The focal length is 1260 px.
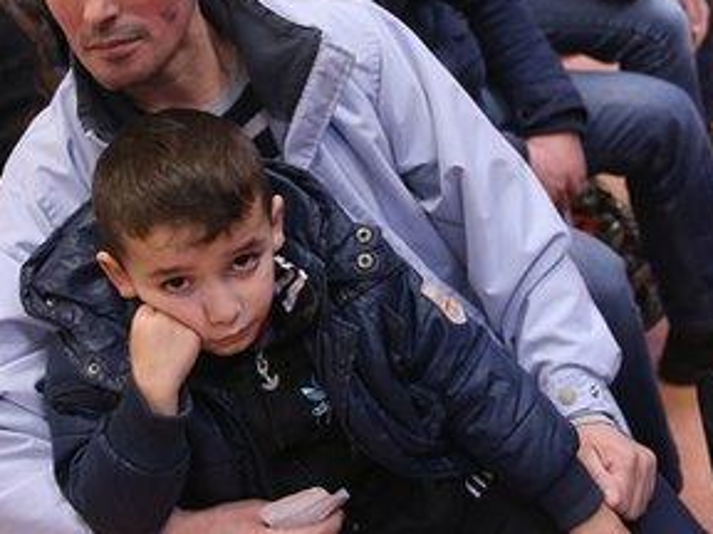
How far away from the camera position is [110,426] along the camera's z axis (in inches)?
47.4

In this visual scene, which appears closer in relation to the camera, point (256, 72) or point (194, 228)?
point (194, 228)

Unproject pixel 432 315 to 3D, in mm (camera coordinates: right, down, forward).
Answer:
(79, 50, 1314)

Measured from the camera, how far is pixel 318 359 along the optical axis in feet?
4.13

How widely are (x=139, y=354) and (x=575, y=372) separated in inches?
20.8

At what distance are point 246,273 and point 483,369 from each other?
0.28 meters

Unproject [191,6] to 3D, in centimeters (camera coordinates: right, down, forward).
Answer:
(-18, -29, 141)

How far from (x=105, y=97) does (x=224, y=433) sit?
1.32 ft

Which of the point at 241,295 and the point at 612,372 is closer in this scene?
the point at 241,295

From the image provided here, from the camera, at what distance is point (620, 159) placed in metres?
2.06

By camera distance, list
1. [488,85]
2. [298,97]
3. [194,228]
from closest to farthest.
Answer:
1. [194,228]
2. [298,97]
3. [488,85]

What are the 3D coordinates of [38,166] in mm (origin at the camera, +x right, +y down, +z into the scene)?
(-356, -112, 1413)

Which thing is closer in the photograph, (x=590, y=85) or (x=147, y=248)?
(x=147, y=248)

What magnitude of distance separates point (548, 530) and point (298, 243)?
0.41 m

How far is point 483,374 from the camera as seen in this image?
4.33 feet

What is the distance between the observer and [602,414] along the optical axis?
1.44 m

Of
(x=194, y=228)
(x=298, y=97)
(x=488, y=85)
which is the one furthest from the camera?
(x=488, y=85)

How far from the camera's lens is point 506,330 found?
4.98 feet

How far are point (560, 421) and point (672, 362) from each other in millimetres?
971

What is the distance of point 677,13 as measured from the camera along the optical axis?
2.30 metres

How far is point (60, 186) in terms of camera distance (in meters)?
1.40

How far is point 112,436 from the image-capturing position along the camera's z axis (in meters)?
1.20

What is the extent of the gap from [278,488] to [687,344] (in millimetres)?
1116
